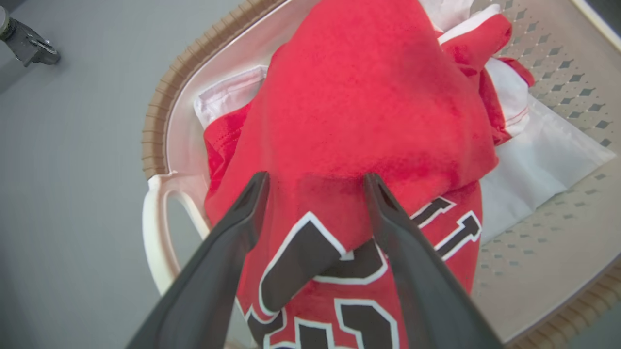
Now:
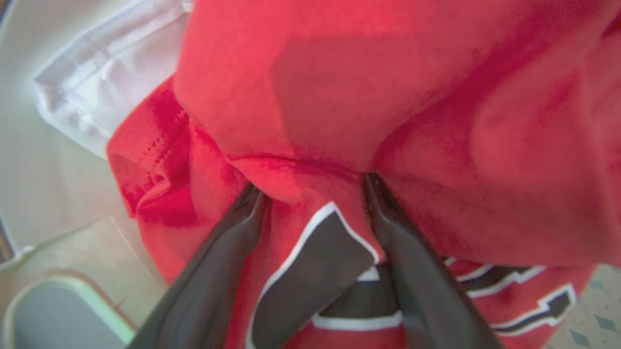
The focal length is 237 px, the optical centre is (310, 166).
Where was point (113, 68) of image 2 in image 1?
[227, 98]
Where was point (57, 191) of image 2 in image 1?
[187, 151]
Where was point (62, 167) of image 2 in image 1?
[191, 140]
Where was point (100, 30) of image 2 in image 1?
[228, 80]
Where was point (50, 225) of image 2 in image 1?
[181, 166]
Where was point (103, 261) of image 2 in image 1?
[198, 195]
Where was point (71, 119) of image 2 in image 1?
[207, 117]
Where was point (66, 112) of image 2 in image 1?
[206, 113]
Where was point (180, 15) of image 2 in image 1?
[261, 79]
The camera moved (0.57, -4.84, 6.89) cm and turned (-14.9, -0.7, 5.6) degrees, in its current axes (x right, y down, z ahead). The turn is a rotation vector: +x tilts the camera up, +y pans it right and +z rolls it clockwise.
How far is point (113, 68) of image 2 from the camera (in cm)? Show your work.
Match in image 1: (227, 98)
Lens distortion: too large to triangulate
Depth by eye ≈ 7.7 cm
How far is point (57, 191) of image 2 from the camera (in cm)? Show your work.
Match in image 1: (187, 151)
Lens distortion: too large to triangulate
Depth by eye ≈ 7.5 cm
